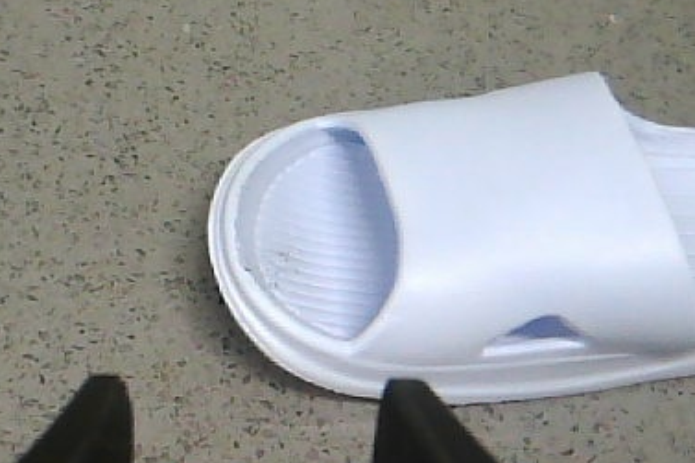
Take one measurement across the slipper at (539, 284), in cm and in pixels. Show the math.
True size ~ 9.1 cm
Endpoints: (513, 89), (554, 394)
Size in pixels = sqrt((554 - 513)**2 + (394 - 89)**2) = 308 px
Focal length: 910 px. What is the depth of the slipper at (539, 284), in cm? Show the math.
Depth = focal length * true size / size in pixels = 910 * 9.1 / 308 = 26.9 cm
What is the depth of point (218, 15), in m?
0.34
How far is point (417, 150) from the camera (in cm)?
26.2
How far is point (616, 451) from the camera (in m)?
0.27
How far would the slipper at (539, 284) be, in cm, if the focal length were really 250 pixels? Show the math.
Depth = focal length * true size / size in pixels = 250 * 9.1 / 308 = 7.4 cm
